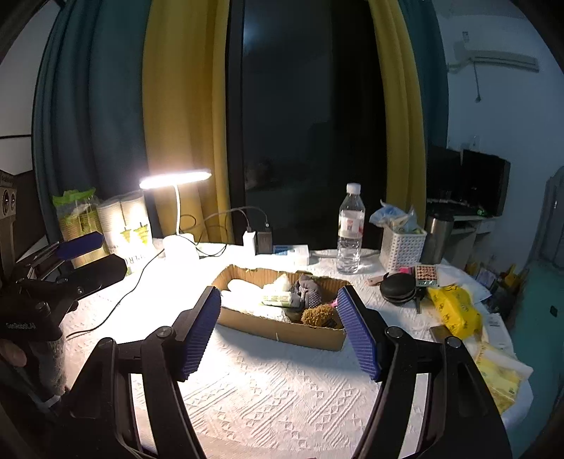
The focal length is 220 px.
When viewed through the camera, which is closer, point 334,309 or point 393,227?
point 334,309

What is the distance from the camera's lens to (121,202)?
466 millimetres

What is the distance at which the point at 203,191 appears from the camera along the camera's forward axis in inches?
28.99

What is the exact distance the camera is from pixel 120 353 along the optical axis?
63 millimetres

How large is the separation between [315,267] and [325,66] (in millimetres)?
946

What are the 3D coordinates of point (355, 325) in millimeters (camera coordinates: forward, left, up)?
(97, -39, -47)

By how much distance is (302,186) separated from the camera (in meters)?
1.016

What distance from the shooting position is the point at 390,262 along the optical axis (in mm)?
509

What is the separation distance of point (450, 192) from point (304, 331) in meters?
1.682

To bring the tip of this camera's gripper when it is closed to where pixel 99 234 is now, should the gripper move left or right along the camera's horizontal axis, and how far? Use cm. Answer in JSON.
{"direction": "left", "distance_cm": 19.4}

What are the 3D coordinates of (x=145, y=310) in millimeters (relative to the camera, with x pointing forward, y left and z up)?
(392, 295, -176)

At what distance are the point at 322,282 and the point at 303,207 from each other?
0.679 m

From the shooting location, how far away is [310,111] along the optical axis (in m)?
0.893

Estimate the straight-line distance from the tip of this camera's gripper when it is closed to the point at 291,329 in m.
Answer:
0.219

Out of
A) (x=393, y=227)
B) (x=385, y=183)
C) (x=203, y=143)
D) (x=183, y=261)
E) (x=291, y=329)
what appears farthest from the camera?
(x=385, y=183)

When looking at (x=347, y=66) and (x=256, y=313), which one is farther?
(x=347, y=66)

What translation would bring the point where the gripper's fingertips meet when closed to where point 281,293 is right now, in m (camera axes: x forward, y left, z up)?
(0.232, -0.004, -0.071)

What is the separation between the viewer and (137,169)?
0.628m

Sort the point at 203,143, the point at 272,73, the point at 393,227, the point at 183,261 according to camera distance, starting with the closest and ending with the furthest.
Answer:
1. the point at 393,227
2. the point at 183,261
3. the point at 203,143
4. the point at 272,73

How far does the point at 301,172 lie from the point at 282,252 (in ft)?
1.702

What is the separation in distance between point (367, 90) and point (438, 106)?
2.441 ft

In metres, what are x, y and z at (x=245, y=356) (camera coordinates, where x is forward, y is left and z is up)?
(0.317, 0.055, -0.209)

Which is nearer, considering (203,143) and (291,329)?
(291,329)

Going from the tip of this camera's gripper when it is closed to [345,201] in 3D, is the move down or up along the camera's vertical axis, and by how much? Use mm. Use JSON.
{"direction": "up", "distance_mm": 105}

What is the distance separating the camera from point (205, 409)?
0.710 feet

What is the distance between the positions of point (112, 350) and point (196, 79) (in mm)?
794

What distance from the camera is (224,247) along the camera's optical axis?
0.646 meters
